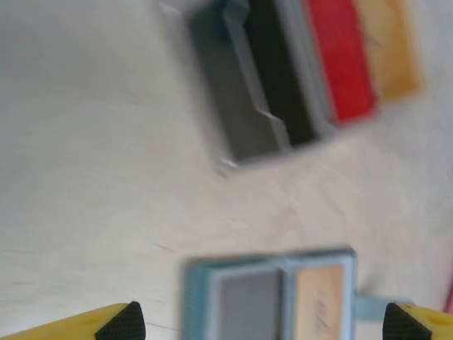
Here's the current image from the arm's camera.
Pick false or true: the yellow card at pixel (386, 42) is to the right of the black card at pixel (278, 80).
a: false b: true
b
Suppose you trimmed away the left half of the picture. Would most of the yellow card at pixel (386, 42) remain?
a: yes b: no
a
